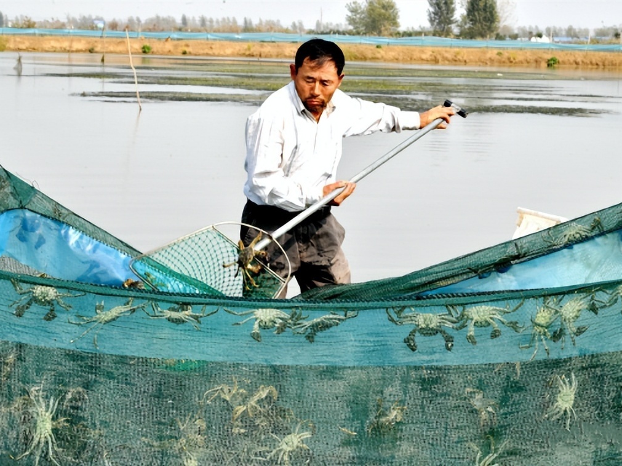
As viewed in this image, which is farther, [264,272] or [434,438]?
[264,272]

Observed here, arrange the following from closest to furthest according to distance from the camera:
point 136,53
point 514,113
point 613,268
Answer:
1. point 613,268
2. point 514,113
3. point 136,53

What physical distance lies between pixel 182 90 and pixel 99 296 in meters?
20.3

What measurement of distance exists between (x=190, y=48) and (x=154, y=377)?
5254cm

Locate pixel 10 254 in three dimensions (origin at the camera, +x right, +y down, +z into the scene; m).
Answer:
(-1.26, 0.09, 4.30)

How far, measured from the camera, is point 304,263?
4129mm

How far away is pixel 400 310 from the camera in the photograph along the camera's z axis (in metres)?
2.81

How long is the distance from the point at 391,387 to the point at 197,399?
54 centimetres

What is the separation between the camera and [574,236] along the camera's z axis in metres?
3.79

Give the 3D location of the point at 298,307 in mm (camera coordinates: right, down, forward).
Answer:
(-34, 207, 2834)

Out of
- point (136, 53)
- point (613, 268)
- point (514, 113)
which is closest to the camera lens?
point (613, 268)

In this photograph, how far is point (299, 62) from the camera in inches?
150

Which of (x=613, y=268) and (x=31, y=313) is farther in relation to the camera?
(x=613, y=268)

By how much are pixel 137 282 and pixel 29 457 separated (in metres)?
1.17

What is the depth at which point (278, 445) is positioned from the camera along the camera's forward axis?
2856 mm

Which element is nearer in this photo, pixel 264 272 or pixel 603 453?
pixel 603 453

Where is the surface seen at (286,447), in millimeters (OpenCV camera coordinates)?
(-69, 598, 2854)

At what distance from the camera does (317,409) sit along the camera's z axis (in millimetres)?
2838

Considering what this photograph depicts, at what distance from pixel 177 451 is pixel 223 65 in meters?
36.3

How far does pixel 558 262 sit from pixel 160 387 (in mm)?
1680

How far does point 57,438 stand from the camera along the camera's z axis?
290cm

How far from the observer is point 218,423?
2.85m

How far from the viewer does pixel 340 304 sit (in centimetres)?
282
